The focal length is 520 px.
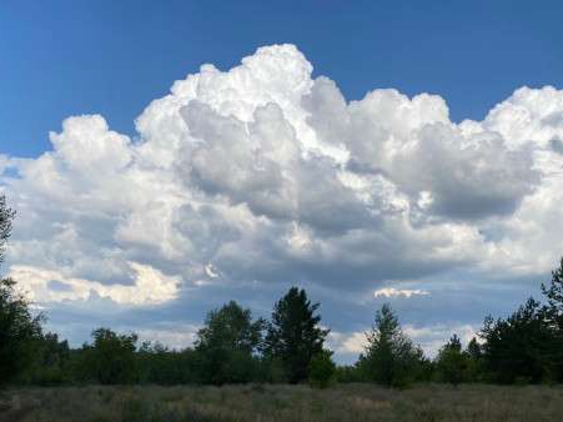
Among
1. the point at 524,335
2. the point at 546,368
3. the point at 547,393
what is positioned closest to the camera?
the point at 547,393

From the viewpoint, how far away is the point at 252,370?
67.7m

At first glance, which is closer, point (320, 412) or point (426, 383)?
point (320, 412)

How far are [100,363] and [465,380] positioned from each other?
5112cm

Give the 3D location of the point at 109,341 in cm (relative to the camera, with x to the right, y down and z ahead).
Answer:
(-2440, 1846, 7278)

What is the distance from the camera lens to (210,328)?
6882 centimetres

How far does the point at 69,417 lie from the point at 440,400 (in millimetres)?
20642

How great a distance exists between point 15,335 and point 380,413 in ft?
85.3

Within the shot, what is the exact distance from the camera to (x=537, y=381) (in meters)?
66.1

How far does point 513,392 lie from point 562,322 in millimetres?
20044

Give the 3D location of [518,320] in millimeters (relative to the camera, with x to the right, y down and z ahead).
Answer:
(31659, 14598, 70292)

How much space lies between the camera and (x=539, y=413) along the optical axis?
2289cm

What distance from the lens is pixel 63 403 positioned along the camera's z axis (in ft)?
104

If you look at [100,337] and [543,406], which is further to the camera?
[100,337]

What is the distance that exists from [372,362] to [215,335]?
26.4m

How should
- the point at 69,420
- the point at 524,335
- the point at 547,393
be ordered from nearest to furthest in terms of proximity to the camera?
the point at 69,420 < the point at 547,393 < the point at 524,335

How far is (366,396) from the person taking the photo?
36.3 meters

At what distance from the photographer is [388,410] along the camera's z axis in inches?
1043

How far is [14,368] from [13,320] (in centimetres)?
408

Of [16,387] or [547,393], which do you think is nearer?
[547,393]

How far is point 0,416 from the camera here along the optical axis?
107 feet

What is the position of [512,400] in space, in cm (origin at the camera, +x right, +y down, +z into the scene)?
(1334, 1094, 3042)

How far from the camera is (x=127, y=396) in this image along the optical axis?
107 ft
